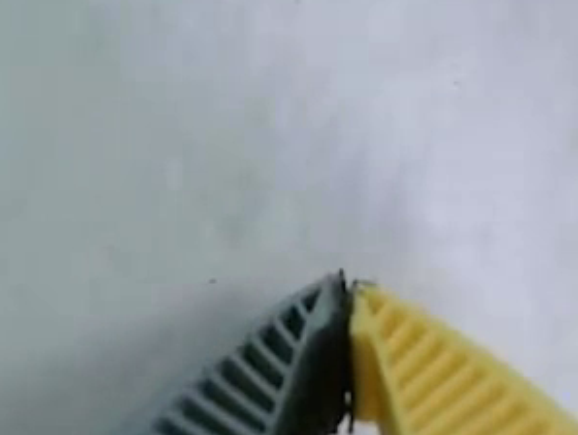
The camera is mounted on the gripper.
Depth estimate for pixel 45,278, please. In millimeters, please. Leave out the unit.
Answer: 152
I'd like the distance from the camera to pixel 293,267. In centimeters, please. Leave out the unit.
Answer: 14.7
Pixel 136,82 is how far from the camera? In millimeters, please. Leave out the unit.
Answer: 154
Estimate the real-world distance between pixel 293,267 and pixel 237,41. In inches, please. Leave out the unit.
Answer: 1.6
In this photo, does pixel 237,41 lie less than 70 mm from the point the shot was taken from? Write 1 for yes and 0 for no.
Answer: 0
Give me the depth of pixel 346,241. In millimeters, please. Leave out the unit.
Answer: 146
